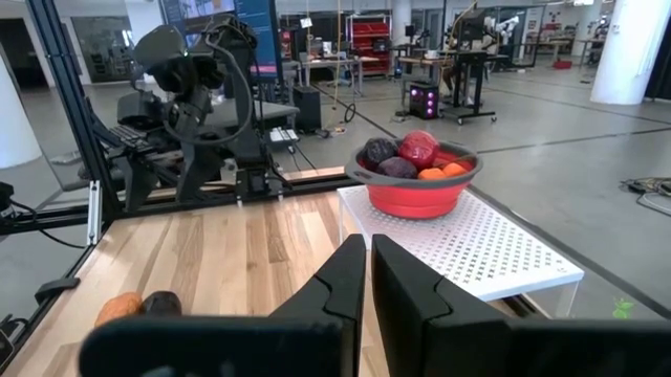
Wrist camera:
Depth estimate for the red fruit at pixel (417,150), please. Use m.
about 0.512 meters

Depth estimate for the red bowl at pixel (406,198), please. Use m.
about 0.479 meters

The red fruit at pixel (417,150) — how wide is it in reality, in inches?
about 2.2 inches

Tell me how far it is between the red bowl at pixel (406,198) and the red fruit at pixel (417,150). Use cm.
about 8.3 centimeters

